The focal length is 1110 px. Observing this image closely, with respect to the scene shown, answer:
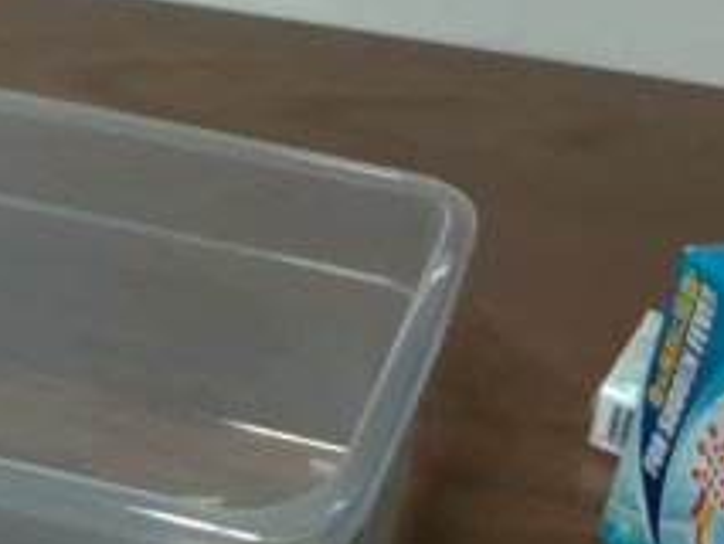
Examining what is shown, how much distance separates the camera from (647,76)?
579 millimetres

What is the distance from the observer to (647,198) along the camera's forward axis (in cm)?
48.1

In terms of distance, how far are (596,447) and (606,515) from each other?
0.038 meters

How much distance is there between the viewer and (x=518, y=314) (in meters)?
0.409

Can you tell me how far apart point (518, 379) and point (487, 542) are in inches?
2.90

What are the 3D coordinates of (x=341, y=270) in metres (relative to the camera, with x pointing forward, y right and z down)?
(0.307, -0.004, -0.001)

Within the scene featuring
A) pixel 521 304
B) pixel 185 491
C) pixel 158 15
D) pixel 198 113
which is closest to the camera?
pixel 185 491

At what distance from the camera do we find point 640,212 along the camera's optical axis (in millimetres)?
473

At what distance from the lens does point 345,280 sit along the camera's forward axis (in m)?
0.309

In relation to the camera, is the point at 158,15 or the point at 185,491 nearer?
the point at 185,491

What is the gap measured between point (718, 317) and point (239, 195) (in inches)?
5.16

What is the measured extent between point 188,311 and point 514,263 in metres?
0.154

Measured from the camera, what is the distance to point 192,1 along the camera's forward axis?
24.46 inches

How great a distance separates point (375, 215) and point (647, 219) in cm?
21.1

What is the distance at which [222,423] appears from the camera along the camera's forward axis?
353mm

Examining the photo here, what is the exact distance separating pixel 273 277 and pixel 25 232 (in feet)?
0.240

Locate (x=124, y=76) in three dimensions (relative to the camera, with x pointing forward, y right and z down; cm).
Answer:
(55.6, -11.4, -9.7)

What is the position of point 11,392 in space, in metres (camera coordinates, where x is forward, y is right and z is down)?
(0.363, -0.106, 0.037)

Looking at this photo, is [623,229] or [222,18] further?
[222,18]

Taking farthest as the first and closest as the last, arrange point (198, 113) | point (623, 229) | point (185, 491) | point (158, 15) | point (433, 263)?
point (158, 15)
point (198, 113)
point (623, 229)
point (185, 491)
point (433, 263)

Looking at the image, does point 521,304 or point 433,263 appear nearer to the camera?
point 433,263

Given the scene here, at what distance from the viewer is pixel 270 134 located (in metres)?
0.512

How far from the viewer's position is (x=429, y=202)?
0.940 ft
